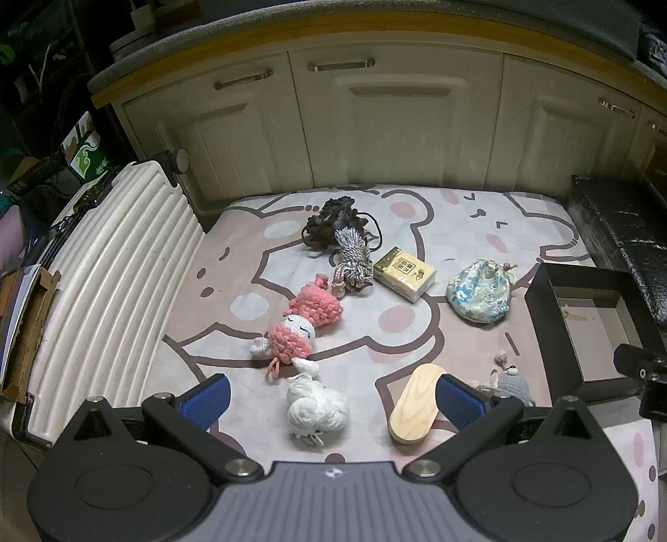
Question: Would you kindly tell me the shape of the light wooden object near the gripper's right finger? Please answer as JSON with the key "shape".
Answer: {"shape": "oval"}

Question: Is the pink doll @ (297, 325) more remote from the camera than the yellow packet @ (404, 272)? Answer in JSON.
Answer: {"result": false}

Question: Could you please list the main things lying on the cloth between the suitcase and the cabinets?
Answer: Pink doll, white yarn, yellow box, wooden piece, patterned pouch, grey toy, cord bundles, black box

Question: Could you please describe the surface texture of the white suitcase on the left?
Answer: The white suitcase has a ribbed surface with parallel raised ridges.

